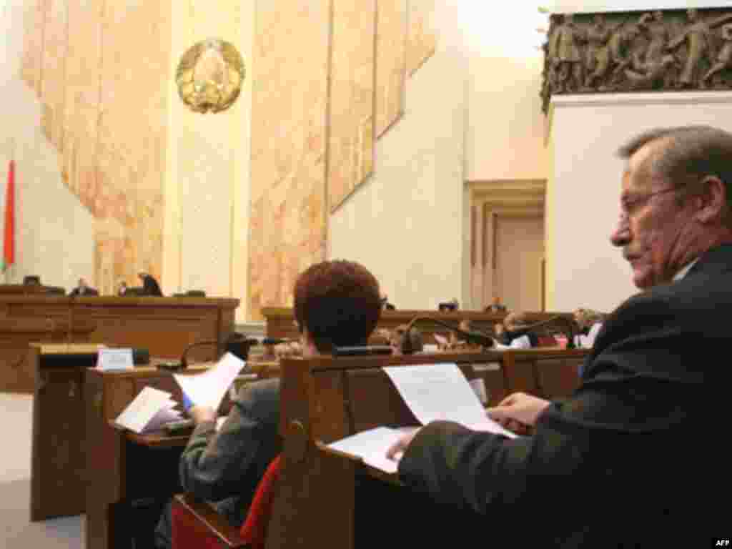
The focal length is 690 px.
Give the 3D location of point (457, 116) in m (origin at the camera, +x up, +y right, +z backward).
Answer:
(2.45, 1.42, -10.66)

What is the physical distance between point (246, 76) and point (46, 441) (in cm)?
875

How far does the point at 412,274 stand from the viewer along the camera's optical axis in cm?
1083

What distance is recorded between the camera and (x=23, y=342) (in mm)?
8516

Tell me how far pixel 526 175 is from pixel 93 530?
8.62m

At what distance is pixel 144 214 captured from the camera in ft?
39.8

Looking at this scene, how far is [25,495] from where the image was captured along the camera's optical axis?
446 centimetres

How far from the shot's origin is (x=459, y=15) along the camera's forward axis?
34.8 ft

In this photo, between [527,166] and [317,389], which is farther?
[527,166]

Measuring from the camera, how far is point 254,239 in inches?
452

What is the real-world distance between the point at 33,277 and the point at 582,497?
10.7m

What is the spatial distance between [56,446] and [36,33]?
11080 millimetres

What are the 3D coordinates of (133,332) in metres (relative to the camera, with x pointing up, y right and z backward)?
(-0.78, -3.17, -9.34)

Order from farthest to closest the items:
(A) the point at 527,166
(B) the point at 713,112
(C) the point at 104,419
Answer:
1. (A) the point at 527,166
2. (B) the point at 713,112
3. (C) the point at 104,419

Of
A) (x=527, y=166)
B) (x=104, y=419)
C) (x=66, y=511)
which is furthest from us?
(x=527, y=166)

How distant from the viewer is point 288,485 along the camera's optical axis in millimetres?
1651

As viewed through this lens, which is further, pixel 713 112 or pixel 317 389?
pixel 713 112

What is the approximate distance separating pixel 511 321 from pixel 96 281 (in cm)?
975

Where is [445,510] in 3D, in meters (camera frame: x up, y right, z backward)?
(-0.57, 0.19, -1.65)

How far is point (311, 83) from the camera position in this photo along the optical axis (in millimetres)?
11203

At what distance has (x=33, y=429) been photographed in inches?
162

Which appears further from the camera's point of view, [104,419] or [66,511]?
[66,511]

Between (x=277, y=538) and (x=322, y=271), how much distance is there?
73cm
